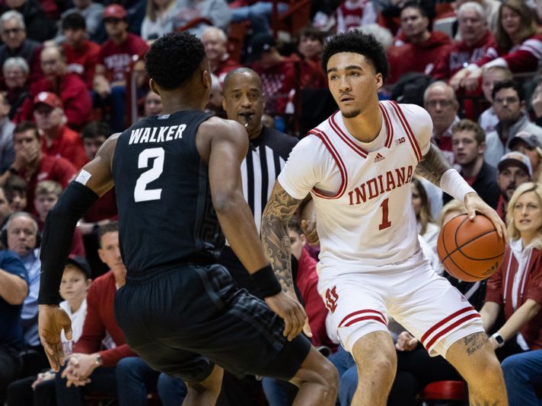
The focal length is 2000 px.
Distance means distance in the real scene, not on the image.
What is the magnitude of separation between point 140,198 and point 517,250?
5605 millimetres

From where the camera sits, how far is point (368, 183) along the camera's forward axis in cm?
1061

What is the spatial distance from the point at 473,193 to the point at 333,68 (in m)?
1.02

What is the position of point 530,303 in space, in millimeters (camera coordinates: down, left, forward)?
(688, -1774, 13640)

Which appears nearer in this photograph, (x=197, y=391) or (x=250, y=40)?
(x=197, y=391)

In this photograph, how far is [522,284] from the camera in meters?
14.0

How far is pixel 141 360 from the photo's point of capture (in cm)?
1500

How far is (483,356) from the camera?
33.2 ft

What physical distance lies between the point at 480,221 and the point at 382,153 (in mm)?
643

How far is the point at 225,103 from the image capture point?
13345mm

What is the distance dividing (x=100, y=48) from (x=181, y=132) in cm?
1819

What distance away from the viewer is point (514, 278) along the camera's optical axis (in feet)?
46.4

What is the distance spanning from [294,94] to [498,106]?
3.98m

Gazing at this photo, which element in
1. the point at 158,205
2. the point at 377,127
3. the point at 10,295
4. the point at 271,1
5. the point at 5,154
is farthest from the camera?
the point at 271,1

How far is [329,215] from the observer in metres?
10.9

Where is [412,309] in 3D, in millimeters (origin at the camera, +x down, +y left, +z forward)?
(564, -745, 10551)

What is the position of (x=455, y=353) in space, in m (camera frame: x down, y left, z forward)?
(0.77, -0.95, 10.27)

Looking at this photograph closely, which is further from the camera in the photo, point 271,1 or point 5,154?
point 271,1

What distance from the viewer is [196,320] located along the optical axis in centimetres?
893

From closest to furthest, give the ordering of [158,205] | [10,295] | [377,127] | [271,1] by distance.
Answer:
1. [158,205]
2. [377,127]
3. [10,295]
4. [271,1]

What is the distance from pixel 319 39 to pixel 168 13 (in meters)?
4.08

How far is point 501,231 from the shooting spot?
10369 millimetres

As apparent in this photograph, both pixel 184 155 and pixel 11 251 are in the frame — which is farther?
pixel 11 251
